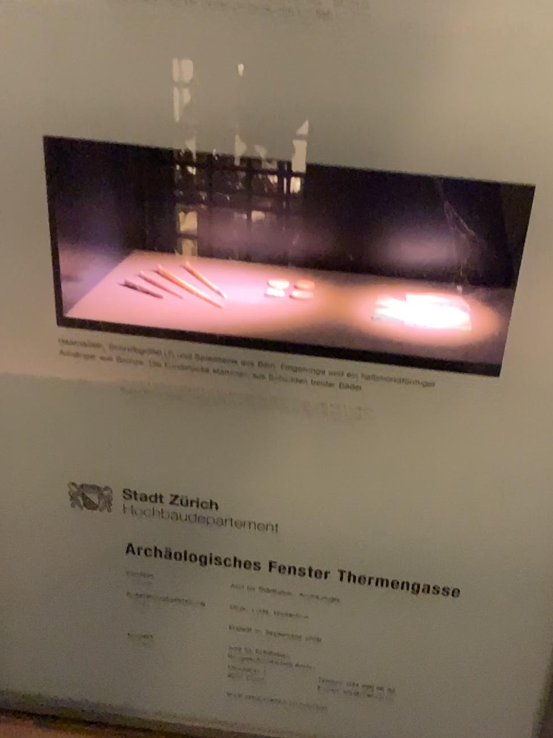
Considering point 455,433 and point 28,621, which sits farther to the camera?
point 28,621

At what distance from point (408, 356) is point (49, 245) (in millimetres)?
301

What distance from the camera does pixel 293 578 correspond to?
0.84m

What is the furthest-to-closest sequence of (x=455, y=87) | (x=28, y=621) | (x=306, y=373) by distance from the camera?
(x=28, y=621), (x=306, y=373), (x=455, y=87)

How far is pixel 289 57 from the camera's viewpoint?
647 millimetres

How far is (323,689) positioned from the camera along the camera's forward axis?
0.89m

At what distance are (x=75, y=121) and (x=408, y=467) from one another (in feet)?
1.25

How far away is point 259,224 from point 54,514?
1.15 ft

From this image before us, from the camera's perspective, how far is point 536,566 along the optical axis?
0.79 meters

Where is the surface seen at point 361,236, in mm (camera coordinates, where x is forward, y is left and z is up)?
(927, -87, 134)

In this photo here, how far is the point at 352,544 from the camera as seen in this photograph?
81 cm

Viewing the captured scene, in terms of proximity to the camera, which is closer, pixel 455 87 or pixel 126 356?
pixel 455 87

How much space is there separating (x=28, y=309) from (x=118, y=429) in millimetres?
126

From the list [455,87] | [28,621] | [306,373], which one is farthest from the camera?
[28,621]

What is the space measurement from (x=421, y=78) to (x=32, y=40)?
0.91ft

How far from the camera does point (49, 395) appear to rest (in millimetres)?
797

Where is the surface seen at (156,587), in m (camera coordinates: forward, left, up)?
(0.87, 0.11, -0.21)

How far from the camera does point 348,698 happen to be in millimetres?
889

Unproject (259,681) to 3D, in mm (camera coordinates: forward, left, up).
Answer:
(897, 17, -312)

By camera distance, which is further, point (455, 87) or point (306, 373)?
point (306, 373)

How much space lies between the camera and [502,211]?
2.93ft

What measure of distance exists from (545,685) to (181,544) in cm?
37

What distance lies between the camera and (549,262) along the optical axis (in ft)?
2.21
